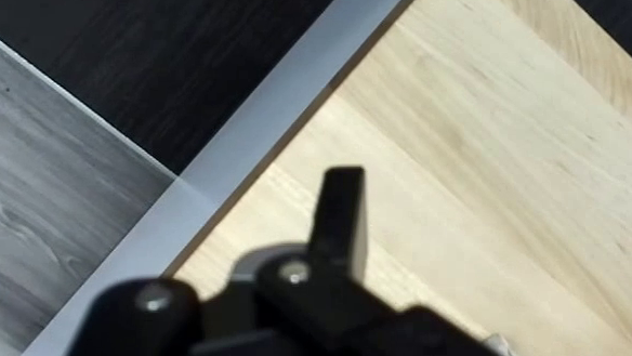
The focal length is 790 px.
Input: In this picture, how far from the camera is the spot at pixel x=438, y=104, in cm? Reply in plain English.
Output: The spot at pixel x=438, y=104 has a depth from the camera of 37.3 centimetres.
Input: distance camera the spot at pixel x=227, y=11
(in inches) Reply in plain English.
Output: Relative to the camera, the spot at pixel x=227, y=11 sits at a depth of 47.2 inches.
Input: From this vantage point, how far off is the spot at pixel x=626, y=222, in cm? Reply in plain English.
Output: The spot at pixel x=626, y=222 sits 39.2 centimetres from the camera.
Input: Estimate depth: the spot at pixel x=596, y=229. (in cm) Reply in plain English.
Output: The z-distance from the camera to the spot at pixel x=596, y=229 is 39.2 centimetres.
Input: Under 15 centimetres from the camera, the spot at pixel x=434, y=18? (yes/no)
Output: no
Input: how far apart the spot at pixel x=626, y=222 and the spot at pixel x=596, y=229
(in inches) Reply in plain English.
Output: The 3D distance between the spot at pixel x=626, y=222 and the spot at pixel x=596, y=229 comes to 0.6 inches.
